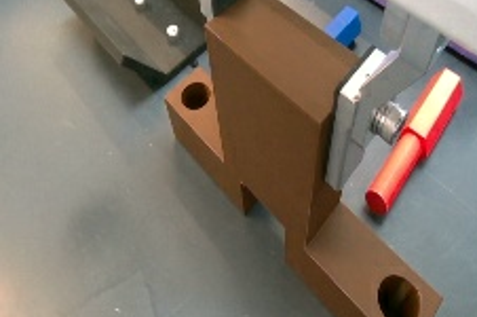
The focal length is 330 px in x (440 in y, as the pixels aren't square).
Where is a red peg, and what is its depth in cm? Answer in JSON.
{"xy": [440, 100], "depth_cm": 21.8}
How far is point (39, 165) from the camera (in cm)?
23.2
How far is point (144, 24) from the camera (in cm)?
28.7
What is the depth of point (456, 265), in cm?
19.1
